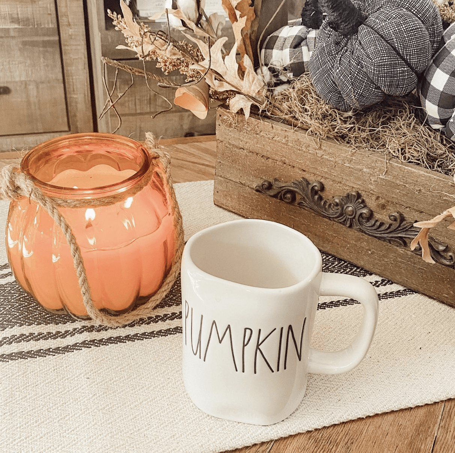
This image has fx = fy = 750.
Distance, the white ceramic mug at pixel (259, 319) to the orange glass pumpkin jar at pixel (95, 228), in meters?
I get 0.157 m.
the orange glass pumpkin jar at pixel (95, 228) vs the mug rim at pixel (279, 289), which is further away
The orange glass pumpkin jar, it's more distant.
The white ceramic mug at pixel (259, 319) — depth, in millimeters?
493 mm, roughly.
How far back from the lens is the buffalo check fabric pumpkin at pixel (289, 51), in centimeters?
About 70.4 cm.
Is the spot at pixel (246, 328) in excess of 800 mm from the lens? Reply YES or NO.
NO.
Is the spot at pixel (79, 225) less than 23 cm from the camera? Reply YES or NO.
NO.
